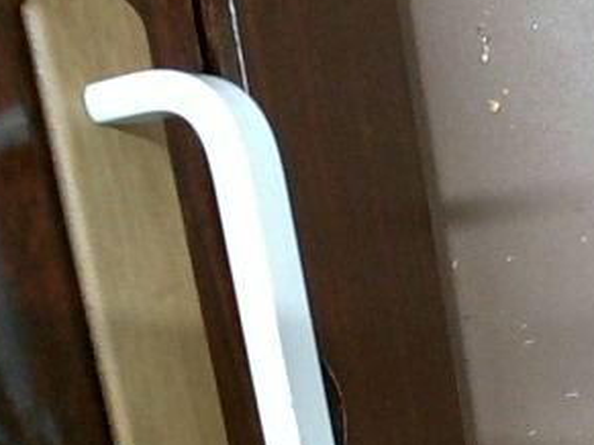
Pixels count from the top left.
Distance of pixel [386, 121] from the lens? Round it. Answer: approx. 26 centimeters
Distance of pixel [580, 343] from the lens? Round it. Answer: approx. 27 centimeters
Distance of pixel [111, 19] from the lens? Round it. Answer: approx. 16 centimeters
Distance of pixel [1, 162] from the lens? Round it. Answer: approx. 14 centimeters
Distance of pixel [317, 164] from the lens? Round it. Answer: approx. 21 centimeters
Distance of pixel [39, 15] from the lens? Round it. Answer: approx. 15 centimeters
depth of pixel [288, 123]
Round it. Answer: approx. 20 centimeters
